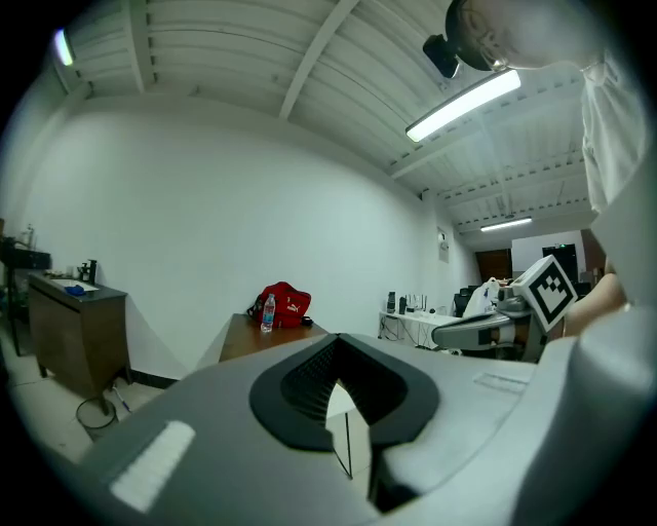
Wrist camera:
> Is the spot at (292, 296) more in the foreground than the spot at (329, 268)?
(A) Yes
(B) No
(A)
> Depth to the spot at (350, 144), please.
(A) 5.0 meters
(B) 1.8 meters
(C) 3.0 meters
(D) 1.0 meters
(B)
> The spot at (265, 325) and the spot at (398, 239): which of them is farther from the lens?
(A) the spot at (398, 239)
(B) the spot at (265, 325)
(A)
> The spot at (265, 325) from the spot at (288, 132), distance?
(A) 1.8 meters
(B) 1.0 meters
(C) 3.4 meters
(A)
